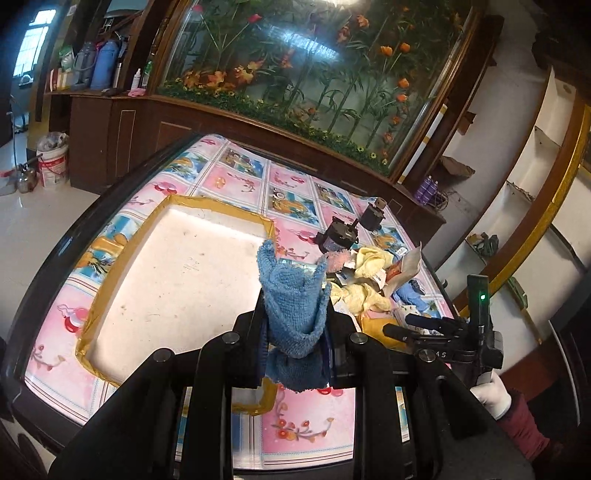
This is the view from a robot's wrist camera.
### Distance of pixel <300, 425> from the lens in millimetres? Answer in JSON.
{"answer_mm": 183}

### Distance of pixel <123, 259> from the lens in millimetres? Answer in JSON.
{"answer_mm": 213}

### Distance of pixel <137, 85> from the lens in millimetres? Answer in JSON.
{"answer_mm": 920}

### Distance of pixel <418, 287> from the lens in millimetres? Answer in JSON.
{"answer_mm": 476}

### Distance of pixel <311, 110> from the lens in millimetres? Answer in JSON.
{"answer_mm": 1271}

### Distance of pixel <174, 308> from the lens in millimetres? Answer in JSON.
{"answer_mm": 230}

